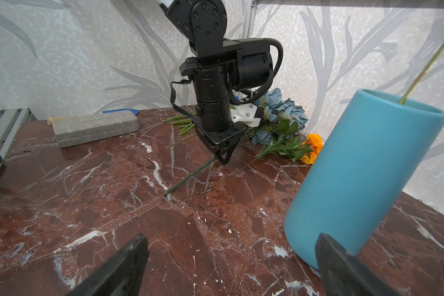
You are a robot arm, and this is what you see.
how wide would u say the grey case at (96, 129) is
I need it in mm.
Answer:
64 mm
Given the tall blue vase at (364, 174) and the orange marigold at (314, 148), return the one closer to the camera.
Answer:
the tall blue vase
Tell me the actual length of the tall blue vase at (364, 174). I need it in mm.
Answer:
205 mm
